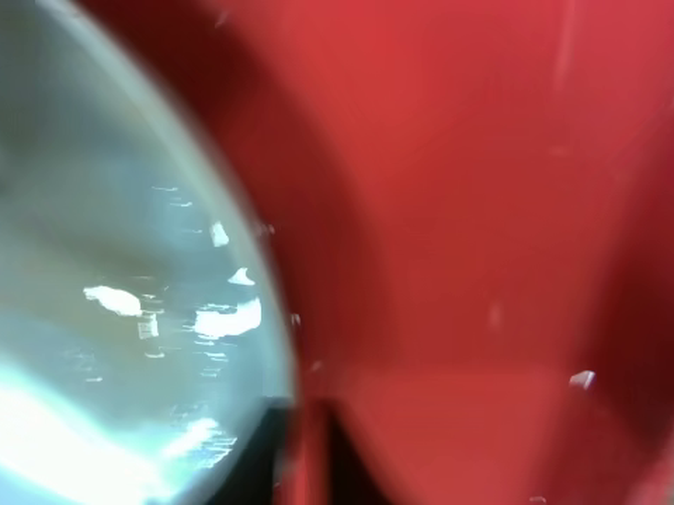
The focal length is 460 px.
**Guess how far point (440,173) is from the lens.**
roughly 8.4 centimetres

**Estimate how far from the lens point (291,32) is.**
roughly 8.0 centimetres

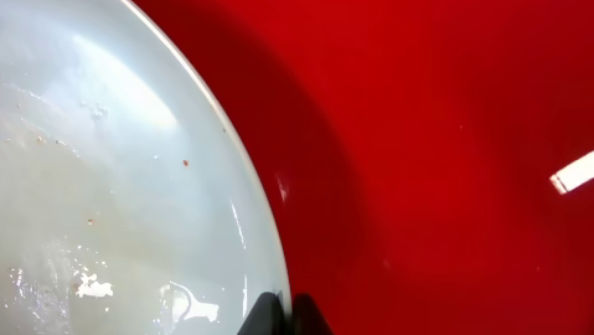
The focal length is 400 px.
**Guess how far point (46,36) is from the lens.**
roughly 9.7 centimetres

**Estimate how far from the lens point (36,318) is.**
roughly 11.3 centimetres

